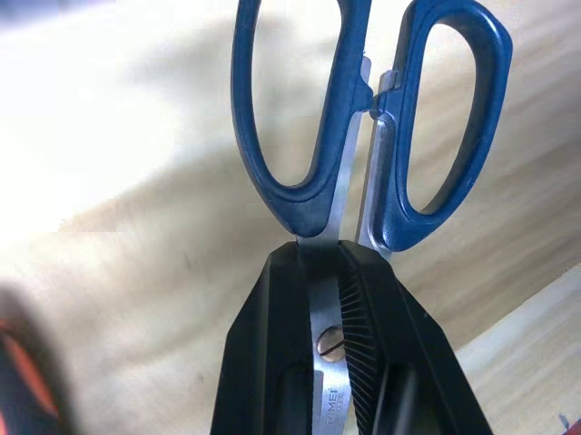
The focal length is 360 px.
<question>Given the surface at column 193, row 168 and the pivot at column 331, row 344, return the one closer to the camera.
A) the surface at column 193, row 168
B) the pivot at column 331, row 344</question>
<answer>B</answer>
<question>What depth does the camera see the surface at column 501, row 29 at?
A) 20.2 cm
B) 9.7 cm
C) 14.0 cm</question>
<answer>B</answer>
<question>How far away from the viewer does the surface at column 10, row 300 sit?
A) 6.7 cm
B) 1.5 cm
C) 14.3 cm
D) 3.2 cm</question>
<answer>C</answer>
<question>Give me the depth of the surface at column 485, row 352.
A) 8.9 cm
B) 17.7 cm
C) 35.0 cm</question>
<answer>B</answer>
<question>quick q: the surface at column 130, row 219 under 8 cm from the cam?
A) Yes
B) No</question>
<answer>B</answer>
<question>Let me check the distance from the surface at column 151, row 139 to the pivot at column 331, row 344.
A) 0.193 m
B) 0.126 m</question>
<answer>B</answer>
